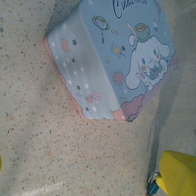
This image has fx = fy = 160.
1. What's the left-right and up-down distance between where the gripper is pointing and the pastel blue tin box at (118, 54)?
A) 1.6 inches left and 1.5 inches down B) 1.6 inches right and 1.5 inches down C) 1.6 inches left and 1.5 inches up D) 1.6 inches right and 1.5 inches up
D
2. Advance the TCP 7 inches along its approach direction: would it remain short of the pastel blue tin box at (118, 54)?
A) No B) Yes
A
3. I need the approach-axis distance from the fingertips to the padlock at (150, 187).
A) 2.7 inches B) 5.1 inches
B
4. How much do I need to move up or down, in my own frame, to center the gripper on the padlock at (150, 187)?
A) 8.4 inches up B) 8.4 inches down
B
5. Relative to my fingertips, how far to the side is the padlock at (150, 187)?
A) 5.3 inches right B) 5.3 inches left
A
